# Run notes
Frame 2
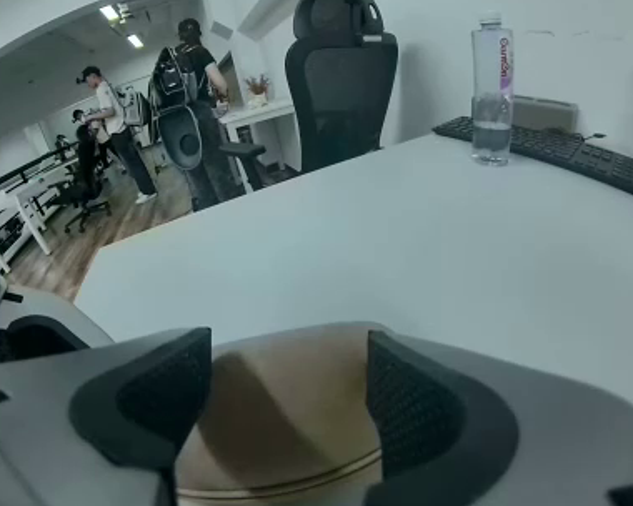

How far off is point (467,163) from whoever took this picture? 373mm
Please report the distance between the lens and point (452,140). 466mm
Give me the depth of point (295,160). 2221mm
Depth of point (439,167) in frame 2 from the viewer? 376mm
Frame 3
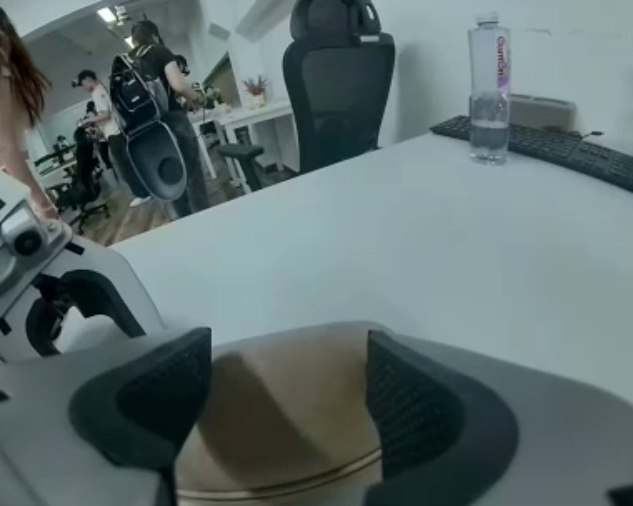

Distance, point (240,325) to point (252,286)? 44mm
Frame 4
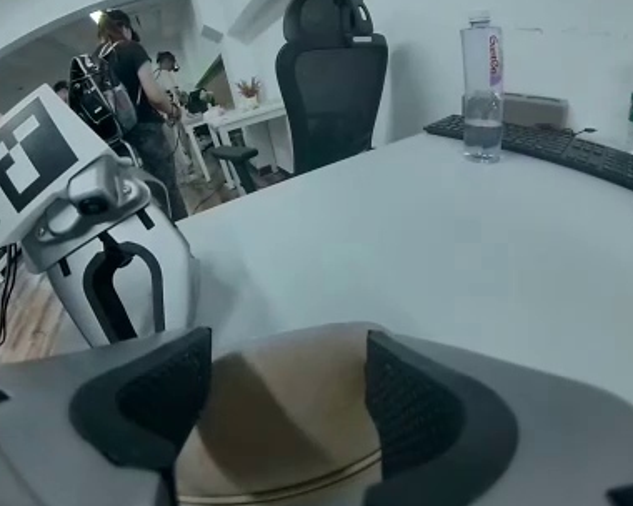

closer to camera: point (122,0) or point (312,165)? point (312,165)
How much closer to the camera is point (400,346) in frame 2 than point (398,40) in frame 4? 612mm
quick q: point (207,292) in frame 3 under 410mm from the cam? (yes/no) yes
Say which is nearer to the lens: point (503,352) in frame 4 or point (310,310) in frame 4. point (503,352) in frame 4
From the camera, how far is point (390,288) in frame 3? 211mm
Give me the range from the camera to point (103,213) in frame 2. 2567mm
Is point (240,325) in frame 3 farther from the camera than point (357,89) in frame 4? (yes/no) no
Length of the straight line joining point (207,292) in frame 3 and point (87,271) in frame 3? 119mm
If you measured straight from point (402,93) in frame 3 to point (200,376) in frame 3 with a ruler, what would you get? 1080mm
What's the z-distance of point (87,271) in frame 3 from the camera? 130mm
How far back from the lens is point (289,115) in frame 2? 1868mm
